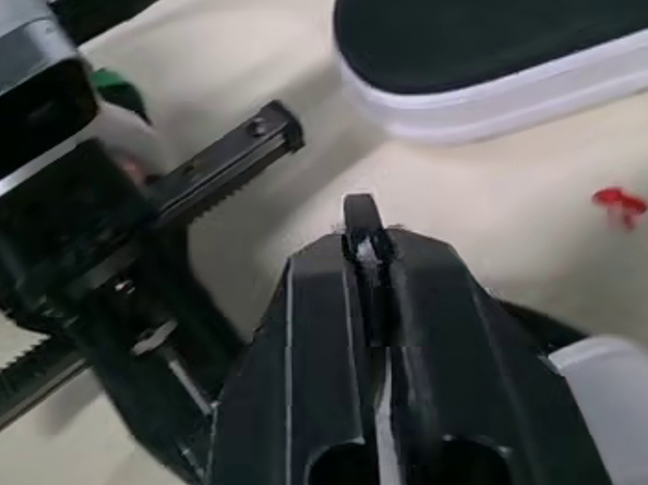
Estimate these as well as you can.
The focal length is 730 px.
How far is it from the point at (639, 305) over to the tiny red scrap at pixel (621, 205)? Measure in centimetres. Tell me briefly.
=> 2.6 centimeters
How far is it from the point at (218, 439) over to the point at (427, 11)? Measure in centimetres. Tell me briefly.
=> 17.0 centimeters
How far is it from the point at (285, 37) over to the point at (85, 229)? Measure in centimetres. Tell me briefly.
=> 12.1 centimeters
How far is it from the point at (410, 201) over to the point at (362, 59)? Measure in centimetres. Tell me briefly.
=> 4.5 centimeters
